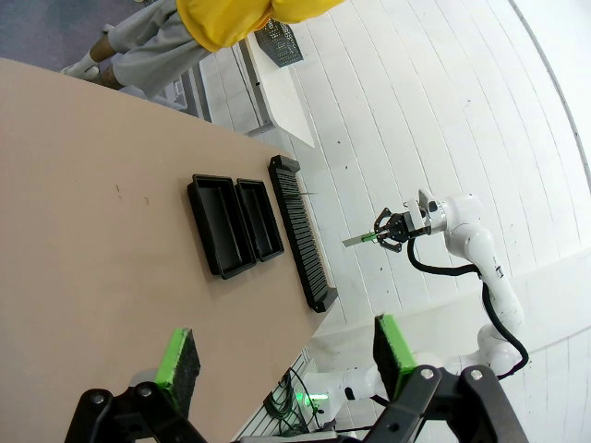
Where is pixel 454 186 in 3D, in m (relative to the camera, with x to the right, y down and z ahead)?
(0.985, -0.239, 1.881)

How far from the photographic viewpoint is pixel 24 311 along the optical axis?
242 mm

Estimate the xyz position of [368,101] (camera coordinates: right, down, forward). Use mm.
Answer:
(484, -808, 2025)

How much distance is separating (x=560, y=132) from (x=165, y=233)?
89.89 inches

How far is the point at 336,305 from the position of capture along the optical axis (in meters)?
2.181

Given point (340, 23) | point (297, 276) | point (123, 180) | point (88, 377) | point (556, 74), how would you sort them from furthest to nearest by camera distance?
point (340, 23) > point (556, 74) > point (297, 276) > point (123, 180) > point (88, 377)

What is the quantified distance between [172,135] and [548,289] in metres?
2.166

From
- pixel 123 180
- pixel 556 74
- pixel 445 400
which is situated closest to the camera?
pixel 445 400

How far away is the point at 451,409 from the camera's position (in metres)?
0.089

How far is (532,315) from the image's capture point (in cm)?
165.5

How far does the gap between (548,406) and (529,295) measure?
35.16 inches

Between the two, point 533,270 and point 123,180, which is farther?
point 533,270

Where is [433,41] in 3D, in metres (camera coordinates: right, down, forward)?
(0.922, -1.217, 1.846)

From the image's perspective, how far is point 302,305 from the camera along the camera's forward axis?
903mm

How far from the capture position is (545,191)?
1668mm

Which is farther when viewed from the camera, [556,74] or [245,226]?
[556,74]

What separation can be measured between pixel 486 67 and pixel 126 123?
7.064 feet

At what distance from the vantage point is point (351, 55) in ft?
6.710

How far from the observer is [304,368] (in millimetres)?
1100

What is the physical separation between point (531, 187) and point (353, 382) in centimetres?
164.5

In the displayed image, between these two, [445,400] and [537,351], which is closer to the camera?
[445,400]

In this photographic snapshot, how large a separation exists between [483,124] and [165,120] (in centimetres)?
193.0

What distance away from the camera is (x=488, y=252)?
2.469 feet
